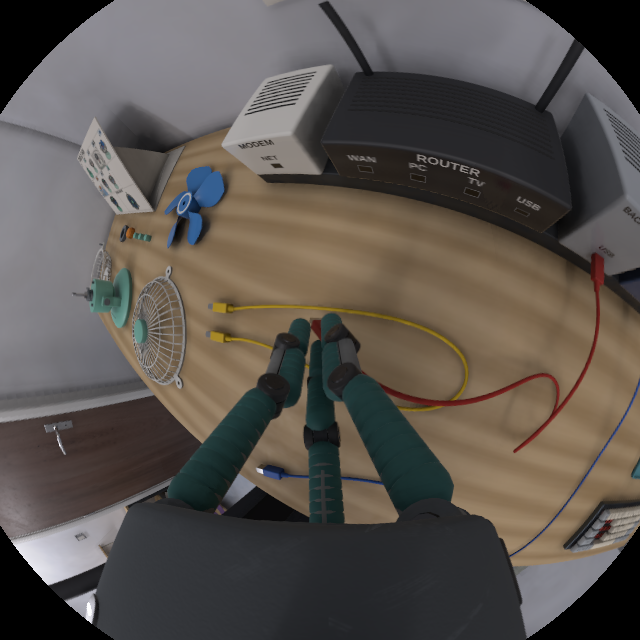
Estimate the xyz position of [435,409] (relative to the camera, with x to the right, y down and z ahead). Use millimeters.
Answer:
(119, 92, 202)

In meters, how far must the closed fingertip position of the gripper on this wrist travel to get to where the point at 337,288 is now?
0.094

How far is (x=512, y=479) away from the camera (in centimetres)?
15.6

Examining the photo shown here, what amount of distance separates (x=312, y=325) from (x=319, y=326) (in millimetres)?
10

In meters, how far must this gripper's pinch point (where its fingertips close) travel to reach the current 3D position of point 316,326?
0.017

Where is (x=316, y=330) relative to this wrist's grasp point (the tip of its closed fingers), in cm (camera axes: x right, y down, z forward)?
(-0.1, -0.6, 1.4)

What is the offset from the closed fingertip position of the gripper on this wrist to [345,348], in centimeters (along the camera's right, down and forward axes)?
(1.5, 0.1, -5.0)

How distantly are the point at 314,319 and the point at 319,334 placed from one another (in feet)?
0.071

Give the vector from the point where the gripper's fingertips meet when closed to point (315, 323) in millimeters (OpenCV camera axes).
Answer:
(-2, -11, 17)

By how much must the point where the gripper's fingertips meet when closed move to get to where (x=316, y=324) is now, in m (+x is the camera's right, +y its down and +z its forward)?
(-0.001, -0.010, 0.015)

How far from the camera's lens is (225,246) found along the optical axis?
0.309 meters

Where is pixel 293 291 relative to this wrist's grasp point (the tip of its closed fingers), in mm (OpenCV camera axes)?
(-29, -47, 98)

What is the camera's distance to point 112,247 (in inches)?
21.76

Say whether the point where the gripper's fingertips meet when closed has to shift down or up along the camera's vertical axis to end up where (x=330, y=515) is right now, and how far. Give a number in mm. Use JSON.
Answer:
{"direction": "down", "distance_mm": 69}

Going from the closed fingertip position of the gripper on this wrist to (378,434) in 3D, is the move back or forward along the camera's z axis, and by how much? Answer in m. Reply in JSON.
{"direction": "back", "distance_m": 0.109}

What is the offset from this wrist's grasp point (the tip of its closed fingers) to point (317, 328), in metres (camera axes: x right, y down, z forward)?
(0.000, -0.007, 0.013)

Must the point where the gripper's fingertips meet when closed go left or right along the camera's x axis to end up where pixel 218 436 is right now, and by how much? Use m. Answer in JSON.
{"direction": "left", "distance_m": 0.032}

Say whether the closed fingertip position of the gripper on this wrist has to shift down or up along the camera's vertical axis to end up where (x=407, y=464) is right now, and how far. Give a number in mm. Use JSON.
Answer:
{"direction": "down", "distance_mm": 20}

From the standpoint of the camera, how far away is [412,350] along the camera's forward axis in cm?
21.4
